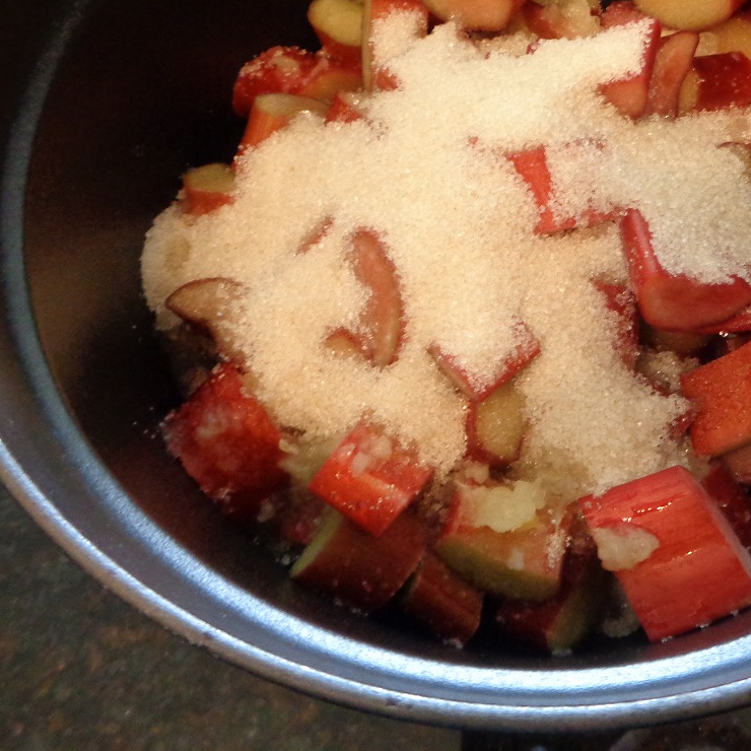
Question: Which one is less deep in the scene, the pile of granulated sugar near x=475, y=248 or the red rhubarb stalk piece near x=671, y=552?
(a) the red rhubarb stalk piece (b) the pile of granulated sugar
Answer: a

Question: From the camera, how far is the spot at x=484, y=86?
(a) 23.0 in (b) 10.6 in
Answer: b

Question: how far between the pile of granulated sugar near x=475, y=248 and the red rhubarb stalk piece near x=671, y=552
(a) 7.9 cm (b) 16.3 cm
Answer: a

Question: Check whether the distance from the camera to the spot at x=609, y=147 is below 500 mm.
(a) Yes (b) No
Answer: a

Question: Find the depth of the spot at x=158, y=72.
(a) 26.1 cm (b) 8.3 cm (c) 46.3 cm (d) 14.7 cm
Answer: a

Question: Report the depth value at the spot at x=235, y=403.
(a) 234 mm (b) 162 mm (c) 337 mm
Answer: a

